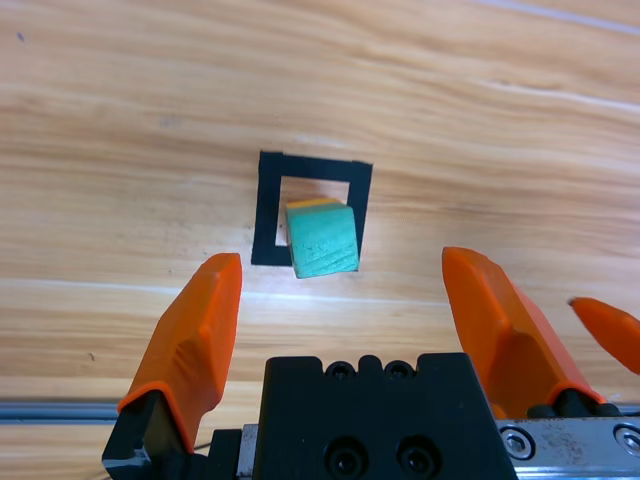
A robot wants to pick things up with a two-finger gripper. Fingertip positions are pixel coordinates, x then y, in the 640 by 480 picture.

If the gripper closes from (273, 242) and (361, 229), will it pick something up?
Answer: Yes

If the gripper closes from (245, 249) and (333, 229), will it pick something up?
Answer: No

